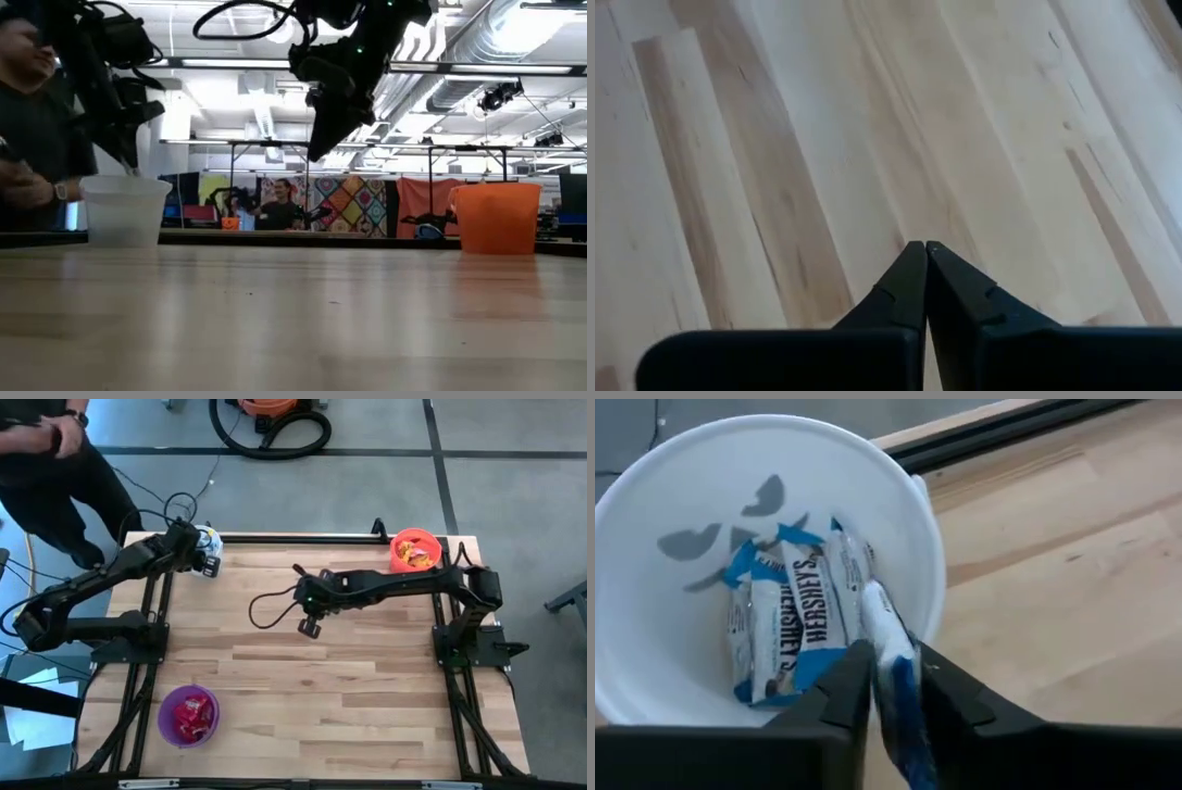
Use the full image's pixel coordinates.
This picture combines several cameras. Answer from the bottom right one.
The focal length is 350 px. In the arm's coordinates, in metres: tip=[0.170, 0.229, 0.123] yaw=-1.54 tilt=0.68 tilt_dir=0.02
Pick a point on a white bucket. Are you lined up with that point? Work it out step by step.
White bucket: pixel (612, 551)
Where the gripper would land if lowered vertically: (892, 658)
Error right in the image ≈ -0.117 m
Error up in the image ≈ 0.050 m
Image right, in the arm's axes = (cos(yaw), sin(yaw)) = (cos(-1.54), sin(-1.54)) = (0.031, -1.000)
Image up, in the arm's axes = (-sin(yaw), cos(yaw)) = (1.000, 0.031)
Move = error right * image right + error up * image up = -0.117 * (0.031, -1.000) + 0.050 * (1.000, 0.031) = (0.046, 0.119) m
New position = tip + move = (0.170, 0.229) + (0.046, 0.119) = (0.216, 0.348) m
Distance to move = sqrt(0.046^2 + 0.119^2) = 0.128 m
Lined up (within 0.02 m)? 0.128 >= 0.02, so no
